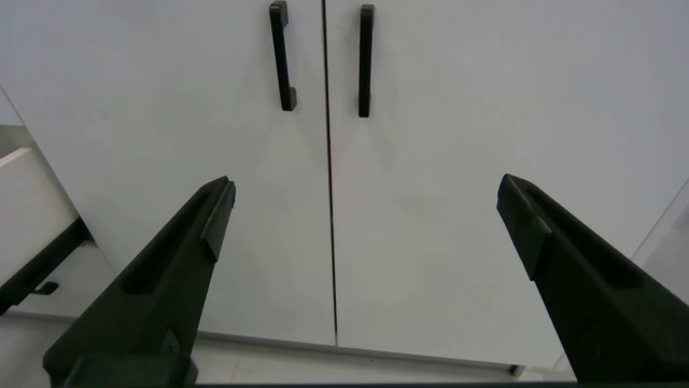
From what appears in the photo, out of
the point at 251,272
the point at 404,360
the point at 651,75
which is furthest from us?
the point at 404,360

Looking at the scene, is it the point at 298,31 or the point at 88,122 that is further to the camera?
the point at 88,122

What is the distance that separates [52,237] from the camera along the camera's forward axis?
0.52 meters

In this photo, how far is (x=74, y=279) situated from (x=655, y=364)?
82.1cm

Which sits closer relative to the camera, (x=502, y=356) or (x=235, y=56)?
(x=235, y=56)

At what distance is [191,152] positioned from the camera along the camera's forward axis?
43.9 cm

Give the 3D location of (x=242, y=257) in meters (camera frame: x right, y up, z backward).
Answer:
(-0.156, -0.096, -0.554)

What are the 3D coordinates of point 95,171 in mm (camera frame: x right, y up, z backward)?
(-339, 34, -478)

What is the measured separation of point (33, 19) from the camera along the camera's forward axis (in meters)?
0.36

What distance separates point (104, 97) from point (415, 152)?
367mm

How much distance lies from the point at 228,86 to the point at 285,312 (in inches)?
16.48

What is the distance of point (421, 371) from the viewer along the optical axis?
70.7cm

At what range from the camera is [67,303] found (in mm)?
709

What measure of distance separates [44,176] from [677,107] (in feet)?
2.55

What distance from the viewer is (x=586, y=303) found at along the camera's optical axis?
7.9 cm

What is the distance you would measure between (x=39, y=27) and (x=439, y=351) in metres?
0.75

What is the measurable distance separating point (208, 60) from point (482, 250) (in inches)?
16.61

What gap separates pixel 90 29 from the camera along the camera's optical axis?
35.7 centimetres

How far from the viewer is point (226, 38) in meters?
0.35

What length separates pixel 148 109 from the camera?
0.41 metres

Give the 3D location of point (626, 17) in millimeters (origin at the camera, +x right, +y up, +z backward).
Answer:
(249, 157, -302)

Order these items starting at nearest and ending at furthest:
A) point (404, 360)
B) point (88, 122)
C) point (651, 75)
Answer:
point (651, 75), point (88, 122), point (404, 360)
